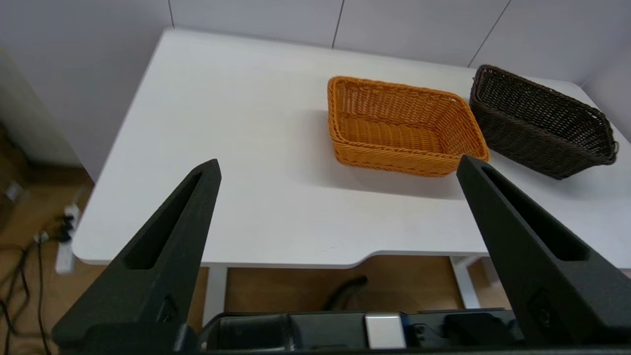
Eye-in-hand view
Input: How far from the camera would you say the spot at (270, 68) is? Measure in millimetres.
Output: Its depth is about 736 millimetres.
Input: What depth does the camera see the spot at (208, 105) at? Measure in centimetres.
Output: Somewhere near 62.7 centimetres.
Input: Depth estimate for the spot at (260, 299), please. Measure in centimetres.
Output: Somewhere near 110.3 centimetres.
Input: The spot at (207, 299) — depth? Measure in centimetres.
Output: It's 105.2 centimetres away.
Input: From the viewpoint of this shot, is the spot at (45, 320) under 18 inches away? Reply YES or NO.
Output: NO
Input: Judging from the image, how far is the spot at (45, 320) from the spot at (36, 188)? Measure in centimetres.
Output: Roughly 52.7 centimetres.
